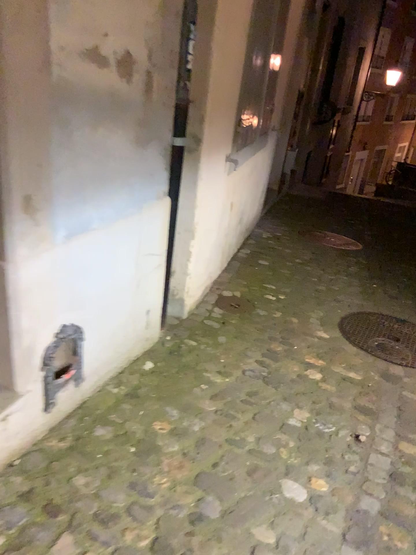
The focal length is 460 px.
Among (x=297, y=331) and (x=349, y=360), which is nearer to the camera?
(x=349, y=360)

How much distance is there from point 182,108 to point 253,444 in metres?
1.48

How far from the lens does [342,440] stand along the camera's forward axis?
1.97 metres

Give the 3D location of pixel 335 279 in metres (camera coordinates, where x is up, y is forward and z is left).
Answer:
(-0.07, 3.88, -1.09)

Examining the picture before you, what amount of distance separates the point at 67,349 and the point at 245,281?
1.96 m

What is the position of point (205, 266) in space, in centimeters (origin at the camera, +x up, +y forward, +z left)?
(3, 312, 1)

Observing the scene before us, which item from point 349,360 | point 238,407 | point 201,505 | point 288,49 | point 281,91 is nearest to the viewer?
point 201,505

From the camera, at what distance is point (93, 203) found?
165 cm

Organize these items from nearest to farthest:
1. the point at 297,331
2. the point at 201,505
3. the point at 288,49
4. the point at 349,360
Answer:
the point at 201,505, the point at 349,360, the point at 297,331, the point at 288,49

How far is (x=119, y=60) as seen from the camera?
155 centimetres

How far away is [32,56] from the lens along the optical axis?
1221mm

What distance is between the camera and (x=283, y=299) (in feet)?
10.9

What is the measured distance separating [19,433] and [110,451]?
323 millimetres

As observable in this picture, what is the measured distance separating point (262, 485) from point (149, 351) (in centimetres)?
94

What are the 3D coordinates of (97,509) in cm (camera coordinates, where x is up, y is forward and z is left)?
(-75, 144, 34)

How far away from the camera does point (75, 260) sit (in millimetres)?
1643

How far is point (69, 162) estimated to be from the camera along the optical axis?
4.82 ft

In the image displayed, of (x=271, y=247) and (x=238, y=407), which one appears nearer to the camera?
(x=238, y=407)

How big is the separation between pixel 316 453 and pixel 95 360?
99 cm

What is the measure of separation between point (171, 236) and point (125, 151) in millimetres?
801

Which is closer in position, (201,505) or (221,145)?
(201,505)

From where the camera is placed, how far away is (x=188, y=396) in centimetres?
206

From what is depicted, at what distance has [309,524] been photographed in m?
1.53
